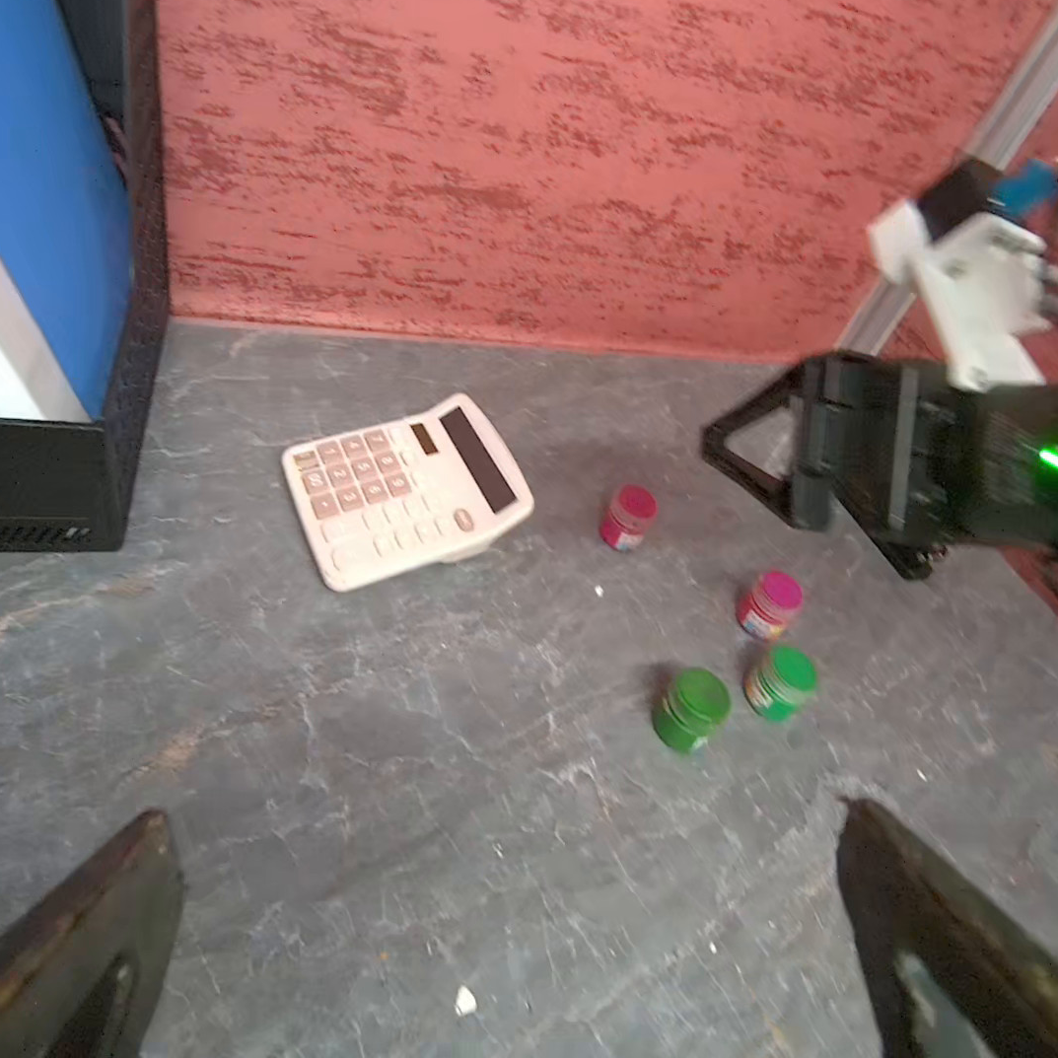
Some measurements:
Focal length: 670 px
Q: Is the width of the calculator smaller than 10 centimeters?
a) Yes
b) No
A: b)
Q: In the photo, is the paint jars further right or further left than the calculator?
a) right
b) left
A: a)
